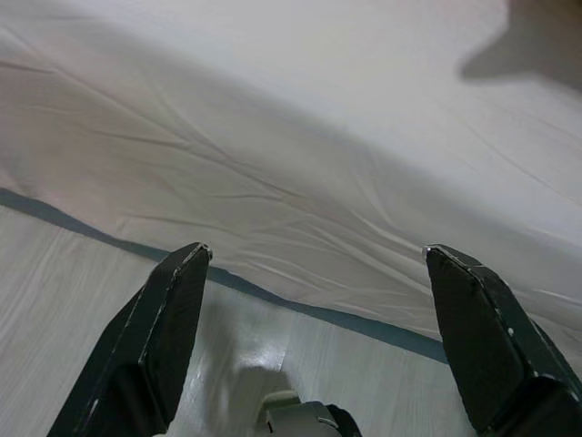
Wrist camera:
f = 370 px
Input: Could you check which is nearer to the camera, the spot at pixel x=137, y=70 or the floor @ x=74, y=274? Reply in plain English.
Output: I'd say the spot at pixel x=137, y=70.
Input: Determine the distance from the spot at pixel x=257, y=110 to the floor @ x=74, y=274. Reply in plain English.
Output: ~19.4 inches
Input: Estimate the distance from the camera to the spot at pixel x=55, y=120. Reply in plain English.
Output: About 9.2 inches.
